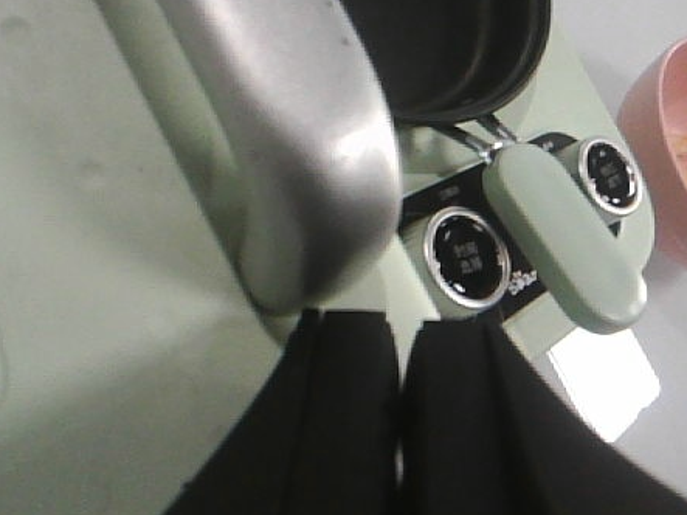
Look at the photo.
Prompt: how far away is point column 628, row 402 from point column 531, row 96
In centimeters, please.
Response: 16 cm

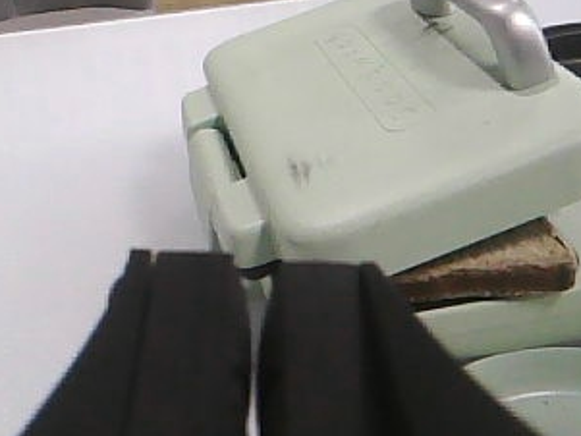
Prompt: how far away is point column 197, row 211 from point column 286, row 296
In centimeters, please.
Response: 51 cm

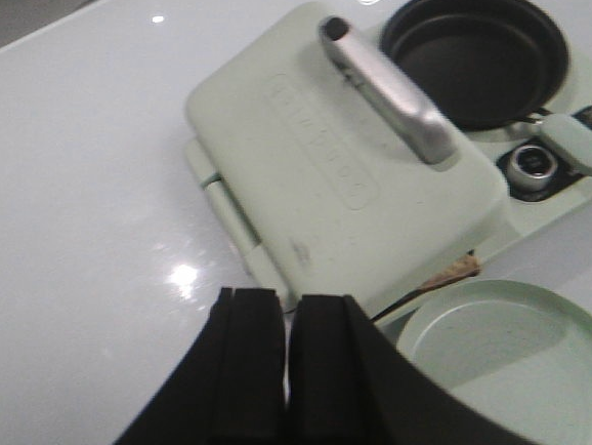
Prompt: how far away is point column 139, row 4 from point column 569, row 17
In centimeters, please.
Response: 52 cm

